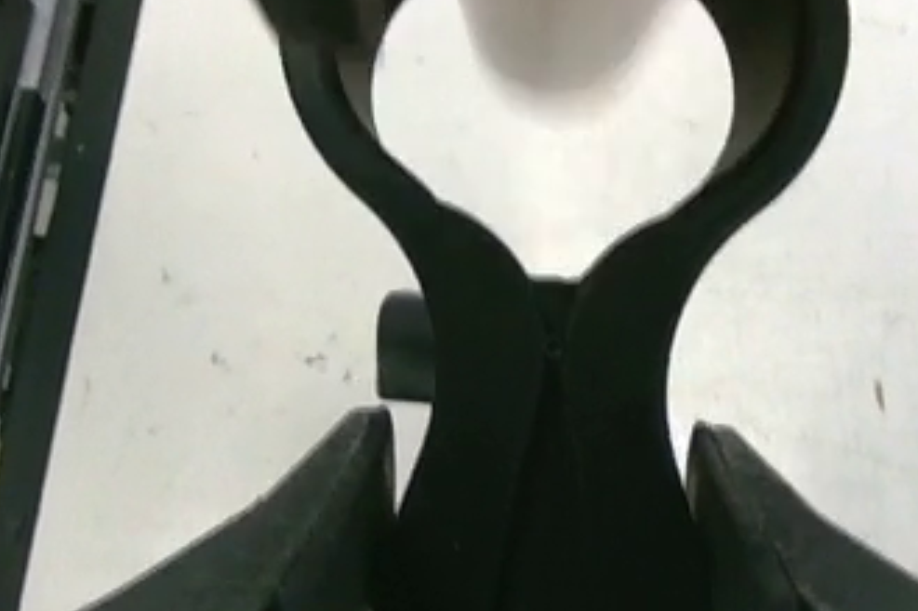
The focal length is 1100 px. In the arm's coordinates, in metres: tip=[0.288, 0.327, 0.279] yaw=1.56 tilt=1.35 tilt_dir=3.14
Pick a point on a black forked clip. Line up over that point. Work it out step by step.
Black forked clip: pixel (542, 531)
Where the gripper would land: (542, 402)
Gap right in the picture ≈ 0.001 m
Gap up in the picture ≈ -0.025 m
Picture right, in the arm's axes = (cos(yaw), sin(yaw)) = (cos(1.56), sin(1.56)) = (0.011, 1.000)
Picture up, in the arm's axes = (-sin(yaw), cos(yaw)) = (-1.000, 0.011)
Move = gap right × picture right + gap up × picture up = 0.001 × (0.011, 1.000) + (-0.025) × (-1.000, 0.011) = (0.025, 0.001) m
Target = tip + move = (0.288, 0.327) + (0.025, 0.001) = (0.313, 0.328) m
Length of the move = √(0.025² + 0.001²) = 0.025 m
Already lined up (within 0.02 m)? 0.025 ≥ 0.02, so no
